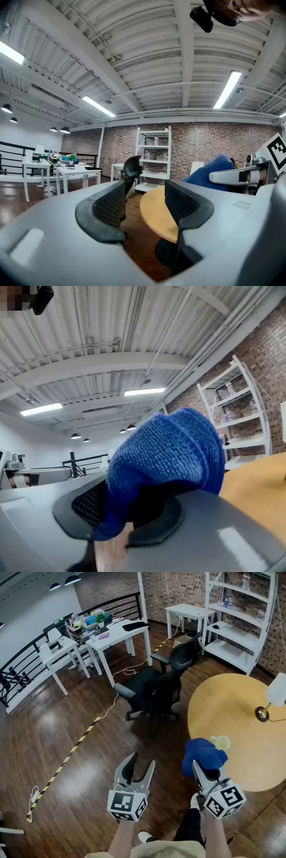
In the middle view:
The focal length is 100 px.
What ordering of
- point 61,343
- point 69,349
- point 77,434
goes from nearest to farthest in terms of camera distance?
point 61,343, point 69,349, point 77,434

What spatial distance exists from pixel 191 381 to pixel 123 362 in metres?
2.148

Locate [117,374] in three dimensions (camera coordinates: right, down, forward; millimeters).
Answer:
(-620, -1417, 2276)

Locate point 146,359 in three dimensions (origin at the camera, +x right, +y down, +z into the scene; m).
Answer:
(0.145, -1.444, 1.805)

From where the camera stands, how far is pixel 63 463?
8.578 ft

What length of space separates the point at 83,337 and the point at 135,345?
994mm

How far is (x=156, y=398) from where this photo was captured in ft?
12.560

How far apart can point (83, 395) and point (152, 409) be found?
3.335 metres

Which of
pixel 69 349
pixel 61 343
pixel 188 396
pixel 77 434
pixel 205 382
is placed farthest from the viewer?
pixel 77 434

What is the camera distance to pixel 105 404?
3.207 m

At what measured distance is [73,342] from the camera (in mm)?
1010

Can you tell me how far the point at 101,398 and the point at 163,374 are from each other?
226.3 cm

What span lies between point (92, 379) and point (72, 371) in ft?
2.755

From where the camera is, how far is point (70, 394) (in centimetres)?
225.4

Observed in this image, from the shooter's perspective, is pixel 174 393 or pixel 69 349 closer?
pixel 69 349

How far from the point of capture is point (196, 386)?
2.672 metres

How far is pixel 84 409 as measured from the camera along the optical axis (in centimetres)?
292.8

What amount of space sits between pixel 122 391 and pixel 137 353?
159.9 cm

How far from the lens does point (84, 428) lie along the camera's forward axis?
4519 mm

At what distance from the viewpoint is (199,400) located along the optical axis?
2.713m

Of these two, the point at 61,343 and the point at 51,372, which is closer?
the point at 61,343

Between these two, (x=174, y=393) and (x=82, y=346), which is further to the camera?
(x=174, y=393)

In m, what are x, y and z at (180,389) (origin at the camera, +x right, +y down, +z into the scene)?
(1.300, -1.324, 3.198)
